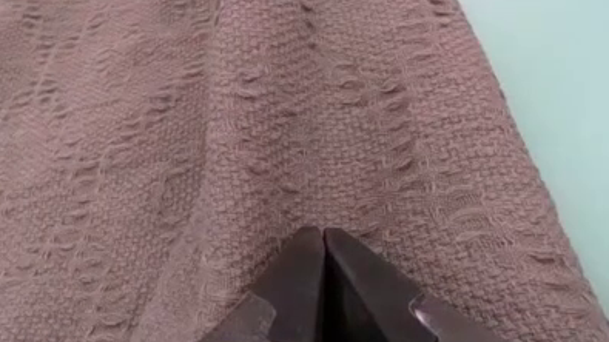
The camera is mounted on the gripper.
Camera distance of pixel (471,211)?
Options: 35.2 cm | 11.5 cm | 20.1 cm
11.5 cm
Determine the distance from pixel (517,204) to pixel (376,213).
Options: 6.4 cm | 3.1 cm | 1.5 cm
3.1 cm
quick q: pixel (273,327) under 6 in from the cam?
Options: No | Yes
Yes
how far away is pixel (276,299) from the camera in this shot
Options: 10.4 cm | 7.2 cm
7.2 cm
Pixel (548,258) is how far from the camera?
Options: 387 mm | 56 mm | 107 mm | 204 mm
107 mm
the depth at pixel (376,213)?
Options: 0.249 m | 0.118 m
0.118 m
